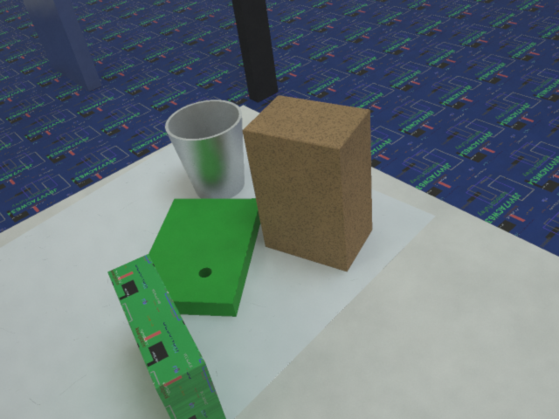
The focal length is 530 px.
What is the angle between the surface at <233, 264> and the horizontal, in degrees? Approximately 0 deg.
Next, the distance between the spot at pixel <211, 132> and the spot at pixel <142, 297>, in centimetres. Approximately 27.7 cm.
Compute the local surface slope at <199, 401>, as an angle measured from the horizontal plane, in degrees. Approximately 90 deg.
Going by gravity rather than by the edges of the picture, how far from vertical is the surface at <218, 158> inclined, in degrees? Approximately 8 deg.
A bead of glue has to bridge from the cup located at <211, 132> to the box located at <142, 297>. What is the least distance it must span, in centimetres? Approximately 15.7 cm.
